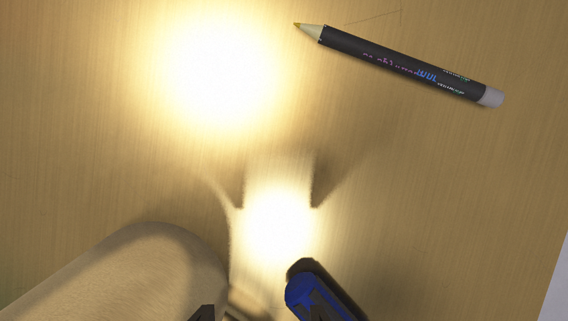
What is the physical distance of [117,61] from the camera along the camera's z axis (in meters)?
0.146

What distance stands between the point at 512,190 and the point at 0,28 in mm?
241

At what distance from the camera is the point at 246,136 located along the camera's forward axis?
150 millimetres

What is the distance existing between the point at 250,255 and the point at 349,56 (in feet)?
0.339

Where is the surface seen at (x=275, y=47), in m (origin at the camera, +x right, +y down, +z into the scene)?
(-0.004, -0.049, 0.144)

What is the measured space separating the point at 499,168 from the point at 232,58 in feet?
0.427

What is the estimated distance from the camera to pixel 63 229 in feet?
0.522

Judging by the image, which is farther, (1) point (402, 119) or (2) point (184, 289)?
(1) point (402, 119)

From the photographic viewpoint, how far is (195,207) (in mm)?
156

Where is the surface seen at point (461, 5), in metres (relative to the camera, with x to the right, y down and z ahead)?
(0.075, -0.066, 0.139)

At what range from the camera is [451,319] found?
0.531 ft

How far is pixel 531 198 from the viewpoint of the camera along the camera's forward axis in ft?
0.497

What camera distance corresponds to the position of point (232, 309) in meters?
0.164

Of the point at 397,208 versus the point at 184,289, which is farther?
the point at 397,208

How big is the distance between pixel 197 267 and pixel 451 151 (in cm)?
12.3

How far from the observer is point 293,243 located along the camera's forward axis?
158 millimetres
